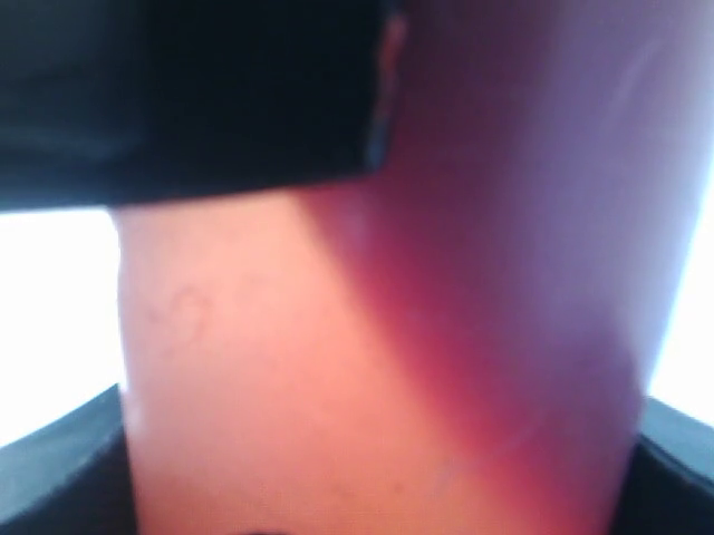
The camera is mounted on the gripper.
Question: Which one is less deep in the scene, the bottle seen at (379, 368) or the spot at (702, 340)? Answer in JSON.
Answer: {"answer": "bottle seen at (379, 368)"}

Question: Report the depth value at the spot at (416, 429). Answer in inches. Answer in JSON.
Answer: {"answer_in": 2.5}

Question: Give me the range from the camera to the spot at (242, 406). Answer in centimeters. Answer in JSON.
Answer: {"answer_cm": 6.4}

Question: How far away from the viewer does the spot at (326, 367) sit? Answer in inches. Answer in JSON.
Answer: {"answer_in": 2.4}

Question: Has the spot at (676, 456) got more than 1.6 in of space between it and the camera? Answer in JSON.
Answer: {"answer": true}

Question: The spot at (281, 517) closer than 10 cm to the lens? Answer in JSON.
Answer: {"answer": true}

